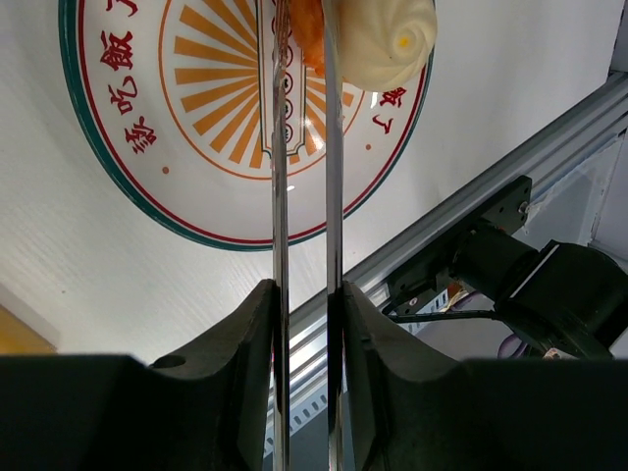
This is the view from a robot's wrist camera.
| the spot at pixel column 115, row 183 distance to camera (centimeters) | 19.1 |
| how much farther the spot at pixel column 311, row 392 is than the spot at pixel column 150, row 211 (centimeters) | 19.0 |
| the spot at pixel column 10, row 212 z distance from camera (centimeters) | 17.2 |
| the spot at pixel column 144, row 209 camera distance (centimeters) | 18.5 |
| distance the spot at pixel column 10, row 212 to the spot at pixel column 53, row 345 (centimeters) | 8.3 |
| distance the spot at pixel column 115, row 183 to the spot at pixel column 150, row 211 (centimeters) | 2.4 |
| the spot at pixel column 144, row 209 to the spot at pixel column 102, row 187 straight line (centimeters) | 2.5 |
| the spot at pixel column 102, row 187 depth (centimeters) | 18.8 |
